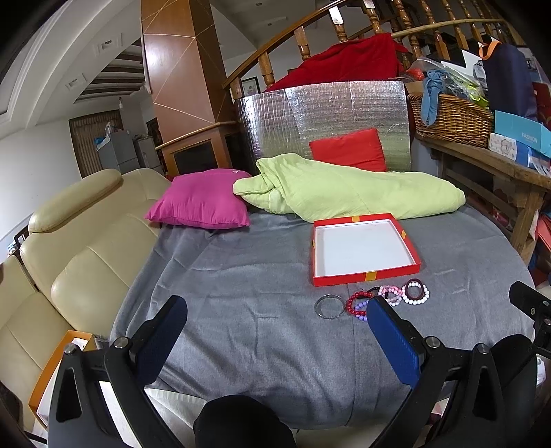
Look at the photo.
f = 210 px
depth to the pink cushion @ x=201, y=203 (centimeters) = 74.1
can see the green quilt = Yes
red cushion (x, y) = x=348, y=150
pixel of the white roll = White roll not visible
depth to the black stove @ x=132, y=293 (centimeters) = Black stove not found
